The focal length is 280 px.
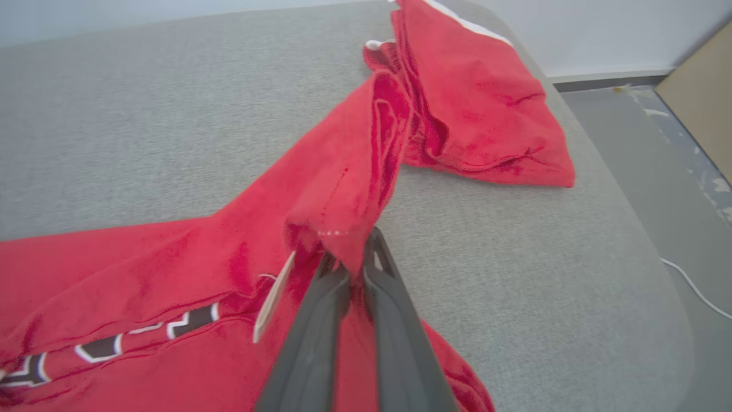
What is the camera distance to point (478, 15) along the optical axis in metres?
0.351

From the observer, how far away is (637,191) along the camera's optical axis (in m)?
0.662

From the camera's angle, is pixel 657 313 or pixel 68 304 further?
pixel 657 313

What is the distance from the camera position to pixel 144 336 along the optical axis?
157 millimetres

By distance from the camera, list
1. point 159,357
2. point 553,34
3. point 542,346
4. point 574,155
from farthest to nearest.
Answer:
point 553,34 > point 574,155 > point 542,346 > point 159,357

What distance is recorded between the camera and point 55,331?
14.9 cm

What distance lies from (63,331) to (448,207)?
0.839 ft

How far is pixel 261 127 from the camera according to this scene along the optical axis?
0.227 meters

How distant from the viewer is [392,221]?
0.675 feet

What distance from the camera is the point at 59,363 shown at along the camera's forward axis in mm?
147

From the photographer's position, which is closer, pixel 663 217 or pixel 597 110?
pixel 663 217

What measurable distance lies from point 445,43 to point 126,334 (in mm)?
299

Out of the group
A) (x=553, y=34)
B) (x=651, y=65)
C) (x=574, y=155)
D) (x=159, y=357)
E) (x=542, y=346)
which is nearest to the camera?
(x=159, y=357)

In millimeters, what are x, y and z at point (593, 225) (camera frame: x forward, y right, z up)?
(227, 189, 2)

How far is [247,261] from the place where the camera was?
0.177 meters

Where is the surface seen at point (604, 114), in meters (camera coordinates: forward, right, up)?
(0.766, 0.679, 0.323)

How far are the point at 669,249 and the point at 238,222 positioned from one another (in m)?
0.869

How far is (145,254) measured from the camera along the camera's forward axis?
17.1 cm

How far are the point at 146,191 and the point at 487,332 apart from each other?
0.844ft

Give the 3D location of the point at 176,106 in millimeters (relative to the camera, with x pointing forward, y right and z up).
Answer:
(230, -158, 102)

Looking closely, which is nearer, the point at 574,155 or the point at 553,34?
the point at 574,155

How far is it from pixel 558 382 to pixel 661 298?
0.115 m

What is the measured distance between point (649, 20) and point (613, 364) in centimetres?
87.7
